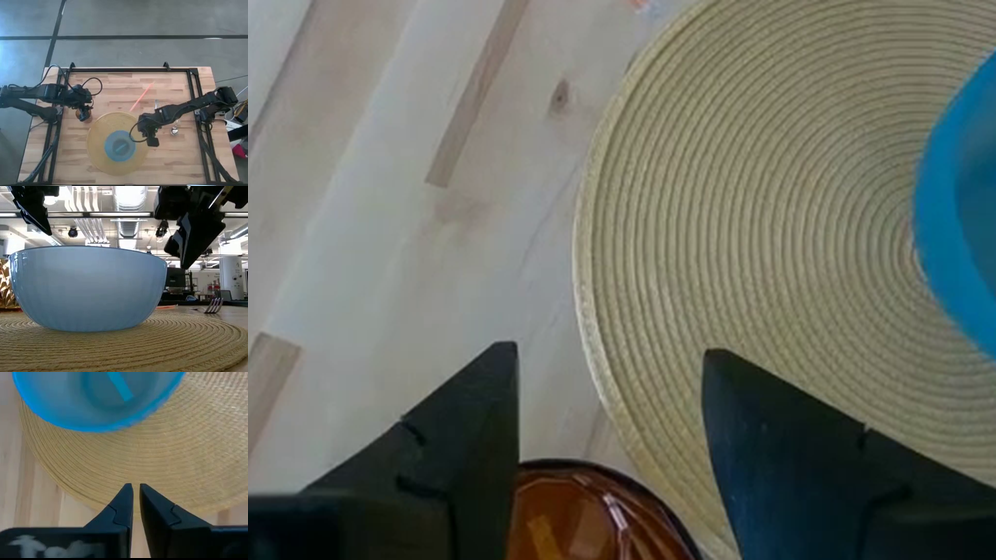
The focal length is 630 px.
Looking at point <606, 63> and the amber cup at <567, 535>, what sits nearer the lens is the amber cup at <567, 535>.
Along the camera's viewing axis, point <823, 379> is 12 inches out.
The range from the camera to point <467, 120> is 12 inches.
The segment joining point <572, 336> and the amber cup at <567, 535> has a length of 3 inches.
